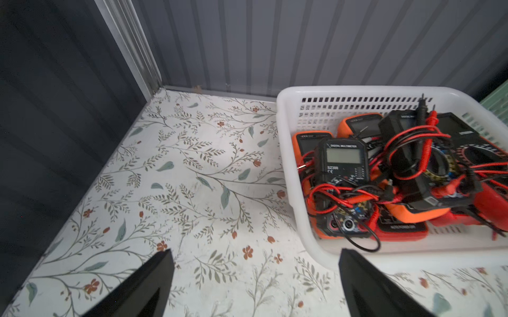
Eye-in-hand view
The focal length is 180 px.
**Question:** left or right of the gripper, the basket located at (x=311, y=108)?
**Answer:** Right

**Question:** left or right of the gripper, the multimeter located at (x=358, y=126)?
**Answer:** Right

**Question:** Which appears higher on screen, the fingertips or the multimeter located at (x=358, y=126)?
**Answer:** The multimeter located at (x=358, y=126)

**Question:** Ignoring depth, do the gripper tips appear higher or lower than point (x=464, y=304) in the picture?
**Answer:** Higher

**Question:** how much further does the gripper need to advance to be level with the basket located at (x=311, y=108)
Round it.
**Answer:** 0.27 m

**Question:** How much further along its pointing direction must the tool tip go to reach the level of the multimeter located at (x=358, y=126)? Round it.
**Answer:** 0.23 m

